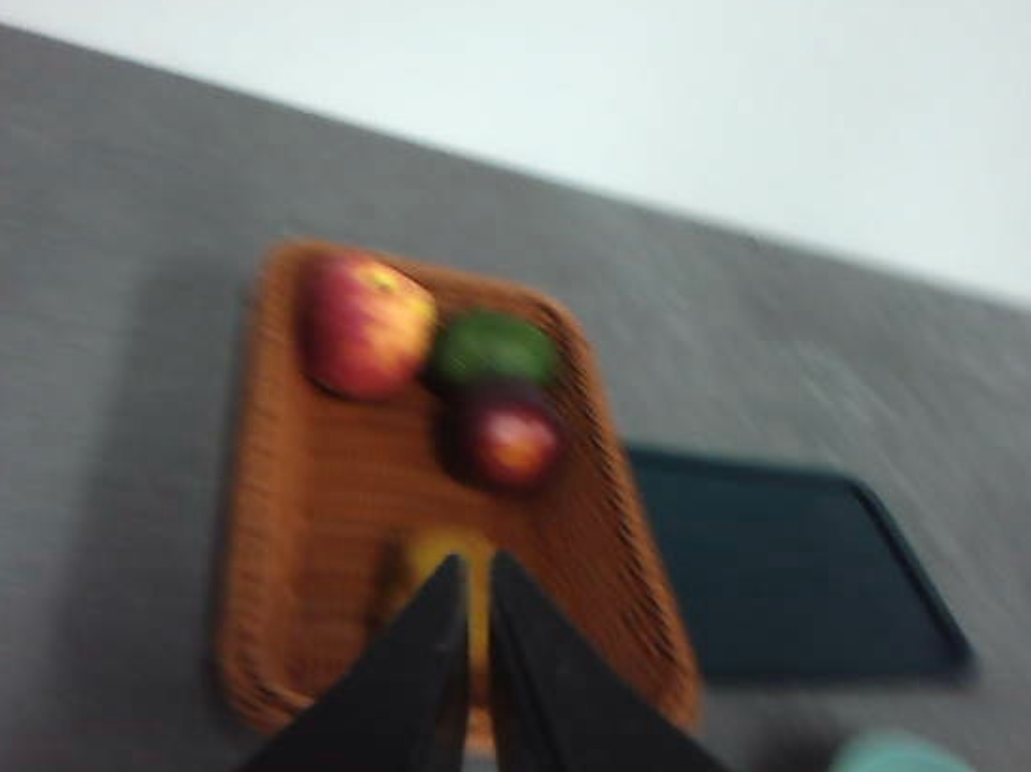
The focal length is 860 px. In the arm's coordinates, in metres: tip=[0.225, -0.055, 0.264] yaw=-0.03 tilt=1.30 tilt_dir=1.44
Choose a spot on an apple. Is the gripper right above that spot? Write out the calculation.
Apple: at (366, 315)
Where the gripper would land: below the image
Error right in the image ≈ -0.009 m
Error up in the image ≈ 0.292 m
Image right, in the arm's axes = (cos(yaw), sin(yaw)) = (cos(-0.03), sin(-0.03)) = (1.000, -0.030)
Image up, in the arm's axes = (-sin(yaw), cos(yaw)) = (0.030, 1.000)
Move = error right × image right + error up × image up = -0.009 × (1.000, -0.030) + 0.292 × (0.030, 1.000) = (0.000, 0.292) m
Goal = tip + move = (0.225, -0.055) + (0.000, 0.292) = (0.225, 0.237) m
Length of the move = √(0.000² + 0.292²) = 0.292 m
Lined up (within 0.02 m)? 0.292 ≥ 0.02, so no
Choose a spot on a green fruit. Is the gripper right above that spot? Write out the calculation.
Green fruit: at (485, 343)
Where the gripper would land: below the image
Error right in the image ≈ 0.062 m
Error up in the image ≈ 0.317 m
Image right, in the arm's axes = (cos(yaw), sin(yaw)) = (cos(-0.03), sin(-0.03)) = (1.000, -0.030)
Image up, in the arm's axes = (-sin(yaw), cos(yaw)) = (0.030, 1.000)
Move = error right × image right + error up × image up = 0.062 × (1.000, -0.030) + 0.317 × (0.030, 1.000) = (0.072, 0.315) m
Goal = tip + move = (0.225, -0.055) + (0.072, 0.315) = (0.297, 0.260) m
Length of the move = √(0.072² + 0.315²) = 0.323 m
Lined up (within 0.02 m)? 0.323 ≥ 0.02, so no
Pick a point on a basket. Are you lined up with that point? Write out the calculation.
Basket: at (337, 473)
Where the gripper would land: below the image
Error right in the image ≈ -0.001 m
Error up in the image ≈ 0.239 m
Image right, in the arm's axes = (cos(yaw), sin(yaw)) = (cos(-0.03), sin(-0.03)) = (1.000, -0.030)
Image up, in the arm's axes = (-sin(yaw), cos(yaw)) = (0.030, 1.000)
Move = error right × image right + error up × image up = -0.001 × (1.000, -0.030) + 0.239 × (0.030, 1.000) = (0.006, 0.239) m
Goal = tip + move = (0.225, -0.055) + (0.006, 0.239) = (0.231, 0.184) m
Length of the move = √(0.006² + 0.239²) = 0.239 m
Lined up (within 0.02 m)? 0.239 ≥ 0.02, so no
